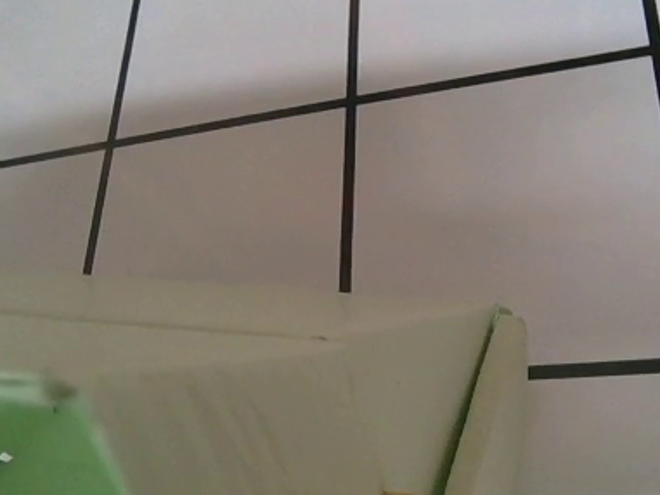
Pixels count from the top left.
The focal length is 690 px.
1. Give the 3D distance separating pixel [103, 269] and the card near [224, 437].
Somewhere around 207 mm.
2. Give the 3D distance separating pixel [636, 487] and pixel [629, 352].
Somewhere around 35 mm.
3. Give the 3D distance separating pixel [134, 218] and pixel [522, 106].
Somewhere around 142 mm.
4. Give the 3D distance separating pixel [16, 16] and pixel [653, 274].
Somewhere around 300 mm.
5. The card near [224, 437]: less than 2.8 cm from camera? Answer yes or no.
no
